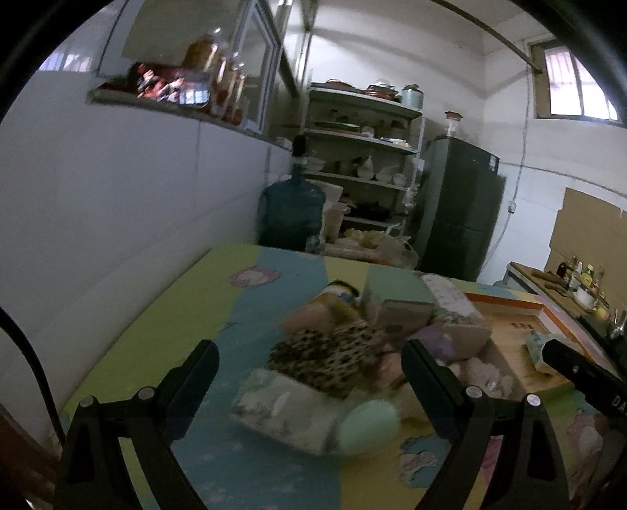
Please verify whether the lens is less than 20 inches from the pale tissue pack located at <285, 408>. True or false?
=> true
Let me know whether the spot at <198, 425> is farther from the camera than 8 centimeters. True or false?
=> true
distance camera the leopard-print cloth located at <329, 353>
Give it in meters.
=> around 0.208 meters
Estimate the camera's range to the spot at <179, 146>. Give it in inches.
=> around 11.9 inches
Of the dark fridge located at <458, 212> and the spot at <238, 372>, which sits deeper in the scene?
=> the dark fridge located at <458, 212>
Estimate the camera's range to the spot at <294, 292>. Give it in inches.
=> around 14.2 inches
